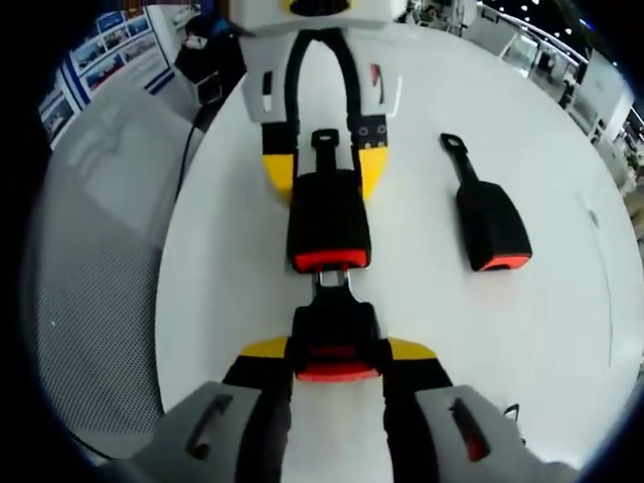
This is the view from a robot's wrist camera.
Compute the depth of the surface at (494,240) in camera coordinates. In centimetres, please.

10.9 cm or so.

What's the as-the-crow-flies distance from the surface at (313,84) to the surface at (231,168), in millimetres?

About 198 mm apart.

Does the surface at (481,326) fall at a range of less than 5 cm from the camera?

No

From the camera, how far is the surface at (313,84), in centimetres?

About 26.0 cm from the camera.

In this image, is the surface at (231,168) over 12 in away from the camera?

No

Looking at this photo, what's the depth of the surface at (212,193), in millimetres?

That's 185 mm.

